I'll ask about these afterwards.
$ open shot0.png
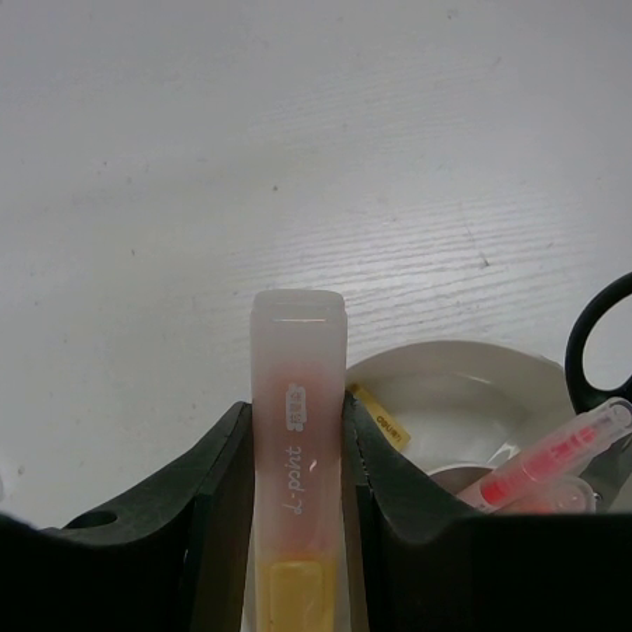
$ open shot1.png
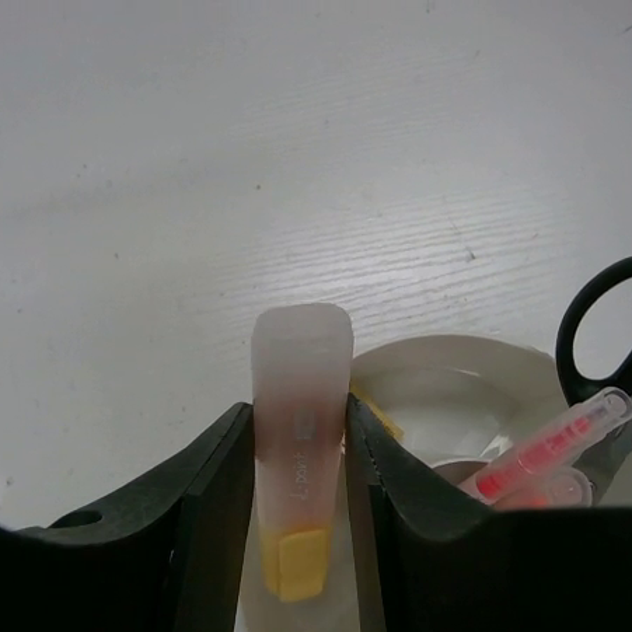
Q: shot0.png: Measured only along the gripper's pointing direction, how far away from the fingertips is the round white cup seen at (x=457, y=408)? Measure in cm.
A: About 6.8 cm, forward only.
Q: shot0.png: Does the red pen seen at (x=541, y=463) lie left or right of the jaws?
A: Confirmed: right.
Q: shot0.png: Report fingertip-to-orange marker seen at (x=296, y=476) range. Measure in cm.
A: 1.7 cm in a straight line.
